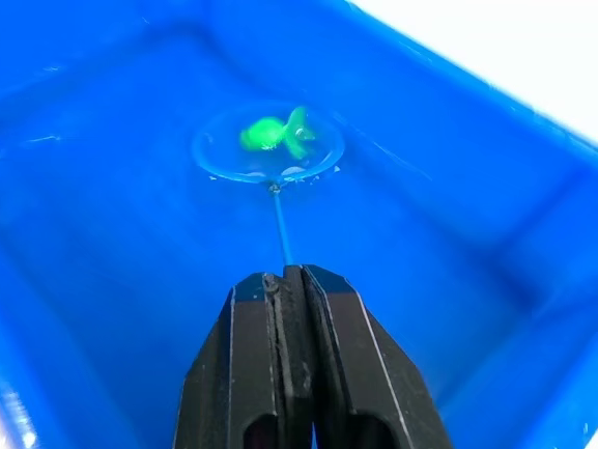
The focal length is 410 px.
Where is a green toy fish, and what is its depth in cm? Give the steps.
Location: (269, 132)
Edge pixels: (246, 149), (309, 129)
Span in the image = sqrt((309 - 246)^2 + (149 - 129)^2) = 66 px
Physical span: about 3.3 cm
Distance = focal length * physical span / span in the image = 410 * 3.3 / 66 = 20.5 cm
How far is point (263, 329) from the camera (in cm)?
6.5
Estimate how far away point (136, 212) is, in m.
0.186
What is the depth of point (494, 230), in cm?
17.4
